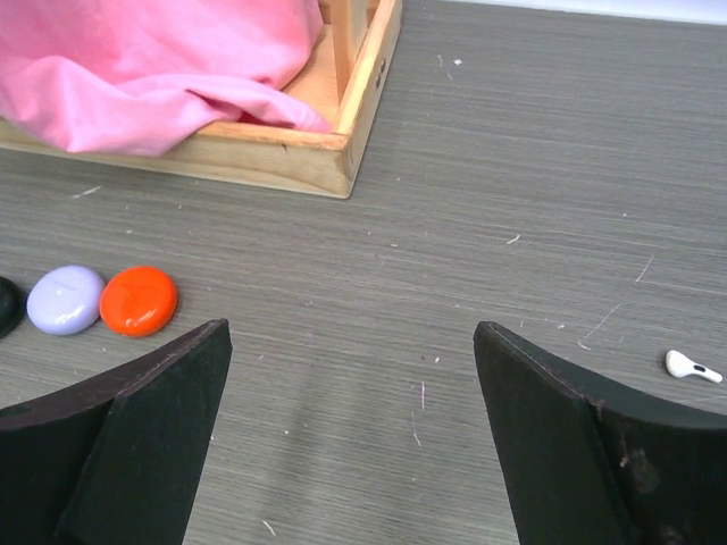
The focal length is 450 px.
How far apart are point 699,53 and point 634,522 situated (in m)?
0.525

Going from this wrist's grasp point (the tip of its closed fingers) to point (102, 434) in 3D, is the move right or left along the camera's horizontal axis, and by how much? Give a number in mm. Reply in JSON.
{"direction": "left", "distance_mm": 42}

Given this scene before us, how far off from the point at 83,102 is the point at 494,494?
353 mm

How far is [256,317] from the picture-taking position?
301 mm

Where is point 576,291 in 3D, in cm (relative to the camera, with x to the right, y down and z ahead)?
(15.0, 0.9, 30.4)

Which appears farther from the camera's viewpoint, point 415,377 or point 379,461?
point 415,377

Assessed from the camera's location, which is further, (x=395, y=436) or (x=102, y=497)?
(x=395, y=436)

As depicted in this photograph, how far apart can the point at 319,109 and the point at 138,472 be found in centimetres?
35.5

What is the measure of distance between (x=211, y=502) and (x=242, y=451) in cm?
3.0

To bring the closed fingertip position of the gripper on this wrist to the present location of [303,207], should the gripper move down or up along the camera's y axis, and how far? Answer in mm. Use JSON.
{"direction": "up", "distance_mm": 72}

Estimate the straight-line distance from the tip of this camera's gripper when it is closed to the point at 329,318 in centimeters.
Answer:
15.1

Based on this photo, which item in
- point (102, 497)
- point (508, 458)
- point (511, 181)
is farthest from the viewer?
point (511, 181)

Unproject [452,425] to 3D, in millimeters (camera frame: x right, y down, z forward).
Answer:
(56, 87, 263)

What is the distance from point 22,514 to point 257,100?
1.014 ft

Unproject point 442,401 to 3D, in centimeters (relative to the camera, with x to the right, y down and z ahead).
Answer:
(5.2, 7.5, 27.0)

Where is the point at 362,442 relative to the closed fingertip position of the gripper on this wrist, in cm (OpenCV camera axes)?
(0.5, 7.8, 11.1)

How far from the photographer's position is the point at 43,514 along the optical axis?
6.5 cm

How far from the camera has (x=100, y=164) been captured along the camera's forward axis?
37.6 centimetres

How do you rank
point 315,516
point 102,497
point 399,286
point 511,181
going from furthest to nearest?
point 511,181, point 399,286, point 315,516, point 102,497

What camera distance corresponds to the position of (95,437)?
7.5cm

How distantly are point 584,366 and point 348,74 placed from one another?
0.906 feet

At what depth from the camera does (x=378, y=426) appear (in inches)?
10.40

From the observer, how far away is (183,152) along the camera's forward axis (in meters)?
0.340

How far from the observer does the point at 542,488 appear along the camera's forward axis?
96mm

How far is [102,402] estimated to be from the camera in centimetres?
7.9

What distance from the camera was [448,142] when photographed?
1.235ft

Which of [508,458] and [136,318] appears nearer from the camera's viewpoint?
[508,458]
